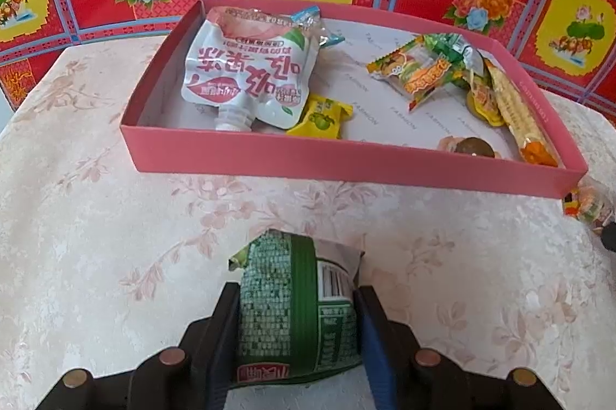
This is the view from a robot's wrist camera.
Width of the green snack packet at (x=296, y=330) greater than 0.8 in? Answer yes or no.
Yes

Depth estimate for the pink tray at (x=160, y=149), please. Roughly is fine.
15 cm

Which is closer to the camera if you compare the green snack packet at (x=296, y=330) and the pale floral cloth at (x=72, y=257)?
The green snack packet

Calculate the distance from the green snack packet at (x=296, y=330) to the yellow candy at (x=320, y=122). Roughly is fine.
11 cm

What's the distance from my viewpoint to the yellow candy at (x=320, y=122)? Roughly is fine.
17 cm

